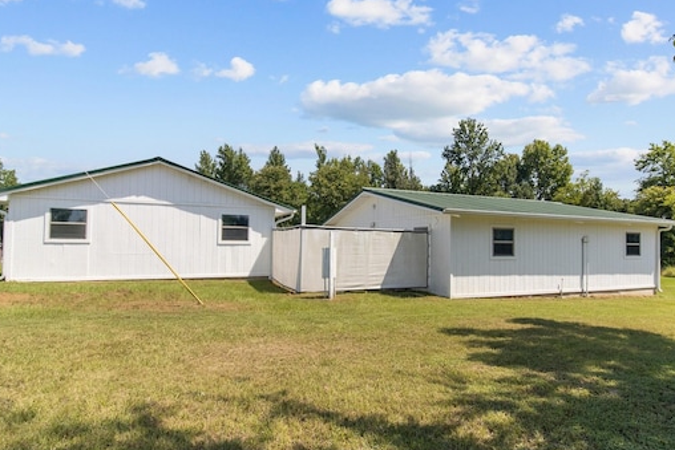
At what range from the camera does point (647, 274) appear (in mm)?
16428

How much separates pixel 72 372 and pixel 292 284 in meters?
8.24

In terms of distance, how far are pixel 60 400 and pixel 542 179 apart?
4567 cm

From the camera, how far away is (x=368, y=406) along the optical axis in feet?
13.5

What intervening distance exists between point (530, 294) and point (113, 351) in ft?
39.6

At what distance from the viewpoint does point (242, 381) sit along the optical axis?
4861 mm

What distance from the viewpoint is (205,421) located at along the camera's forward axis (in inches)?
149

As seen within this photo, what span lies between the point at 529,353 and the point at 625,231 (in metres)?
12.6

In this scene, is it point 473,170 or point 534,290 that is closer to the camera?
point 534,290

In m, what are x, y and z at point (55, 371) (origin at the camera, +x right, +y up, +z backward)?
(-3.04, -1.58, -5.16)

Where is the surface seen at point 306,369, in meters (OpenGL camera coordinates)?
(-0.35, -1.66, -5.31)

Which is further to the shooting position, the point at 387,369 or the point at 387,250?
the point at 387,250

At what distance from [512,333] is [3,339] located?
7.67 meters

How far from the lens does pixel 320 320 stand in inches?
344

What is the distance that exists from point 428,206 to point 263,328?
7071 mm

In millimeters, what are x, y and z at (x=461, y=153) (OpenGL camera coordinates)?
(11507, 6613, -42605)

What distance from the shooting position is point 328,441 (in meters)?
3.43

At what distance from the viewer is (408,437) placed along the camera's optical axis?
3.49 m

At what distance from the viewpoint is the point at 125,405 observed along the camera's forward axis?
13.6 feet

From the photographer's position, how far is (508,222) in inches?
549

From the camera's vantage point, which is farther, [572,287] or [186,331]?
[572,287]

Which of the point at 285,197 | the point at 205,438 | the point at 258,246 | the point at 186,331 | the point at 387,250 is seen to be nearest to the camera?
the point at 205,438

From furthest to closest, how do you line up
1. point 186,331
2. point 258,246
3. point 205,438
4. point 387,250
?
point 258,246
point 387,250
point 186,331
point 205,438
